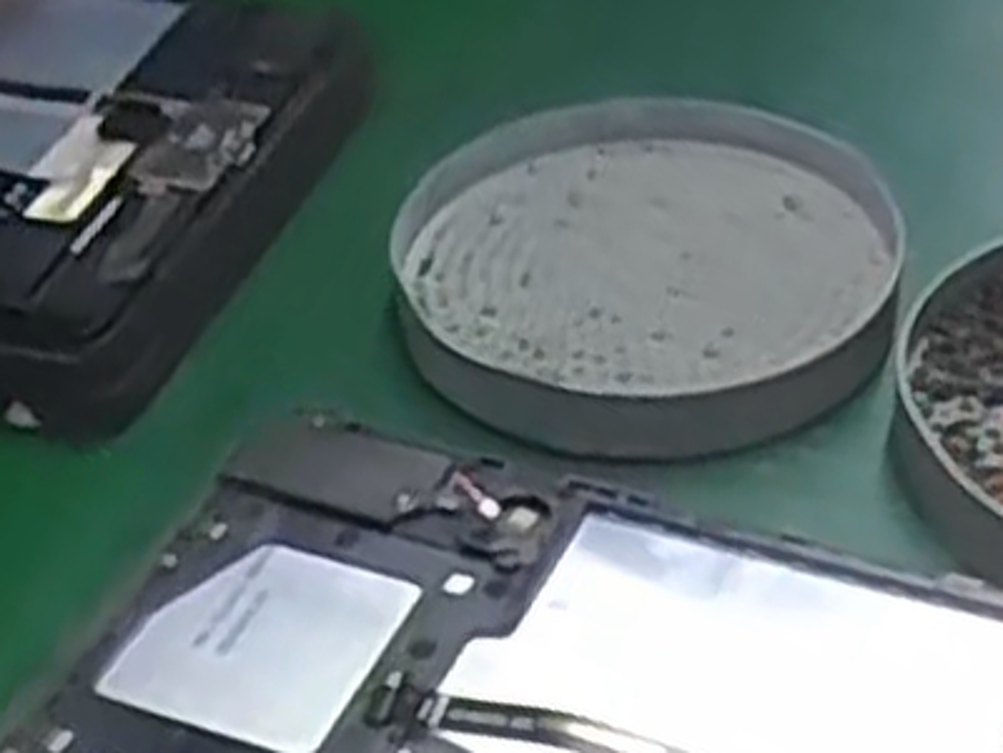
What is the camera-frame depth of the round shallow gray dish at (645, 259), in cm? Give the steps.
Edge pixels: (390, 272), (903, 272)
Real size across the view: about 12.0 cm
Apparent size = 903 - 390 = 513 px
Focal length: about 1760 px
Depth = focal length * real size / apparent size = 1760 * 12.0 / 513 = 41.2 cm
